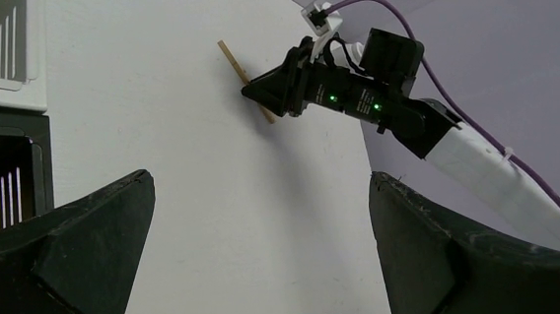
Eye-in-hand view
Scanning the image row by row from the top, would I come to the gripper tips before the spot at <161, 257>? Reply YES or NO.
YES
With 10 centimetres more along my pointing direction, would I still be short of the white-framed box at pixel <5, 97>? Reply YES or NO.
NO
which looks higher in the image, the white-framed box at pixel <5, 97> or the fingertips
The white-framed box at pixel <5, 97>
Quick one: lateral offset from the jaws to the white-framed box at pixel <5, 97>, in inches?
Left by 5.6 inches
